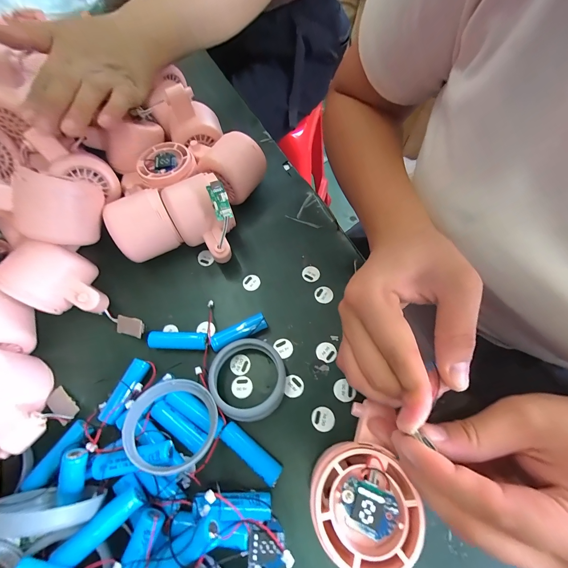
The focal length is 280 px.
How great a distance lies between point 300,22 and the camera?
0.59 meters

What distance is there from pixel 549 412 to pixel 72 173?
15.16 inches

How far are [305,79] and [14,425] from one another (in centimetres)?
74.5

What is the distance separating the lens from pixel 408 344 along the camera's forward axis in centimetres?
14.5

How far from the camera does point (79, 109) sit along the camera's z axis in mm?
241

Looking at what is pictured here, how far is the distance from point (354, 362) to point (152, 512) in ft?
0.52

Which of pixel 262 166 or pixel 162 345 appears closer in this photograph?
pixel 162 345

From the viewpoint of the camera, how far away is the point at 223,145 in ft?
0.93

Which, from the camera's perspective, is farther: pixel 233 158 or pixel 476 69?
pixel 233 158

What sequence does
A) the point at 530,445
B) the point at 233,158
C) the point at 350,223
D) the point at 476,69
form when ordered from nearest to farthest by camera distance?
the point at 530,445 → the point at 476,69 → the point at 233,158 → the point at 350,223

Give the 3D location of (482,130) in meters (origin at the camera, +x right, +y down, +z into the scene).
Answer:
(0.113, -0.088, 0.159)

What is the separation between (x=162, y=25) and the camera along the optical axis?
0.33 meters

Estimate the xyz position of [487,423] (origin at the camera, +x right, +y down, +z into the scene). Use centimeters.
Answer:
(10.3, 7.1, 14.1)

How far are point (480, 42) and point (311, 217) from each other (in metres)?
0.17

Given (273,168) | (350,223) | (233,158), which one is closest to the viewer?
(233,158)

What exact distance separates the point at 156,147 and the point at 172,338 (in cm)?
19.8

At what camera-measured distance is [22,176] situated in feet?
0.66

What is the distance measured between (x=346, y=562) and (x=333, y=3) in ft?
2.96

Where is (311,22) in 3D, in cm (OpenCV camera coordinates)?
(6.1, -57.3, 60.8)

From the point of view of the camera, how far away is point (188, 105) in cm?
29.5

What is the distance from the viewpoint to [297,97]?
624 mm

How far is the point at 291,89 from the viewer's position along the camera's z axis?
59.7cm

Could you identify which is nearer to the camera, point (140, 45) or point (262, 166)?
point (262, 166)
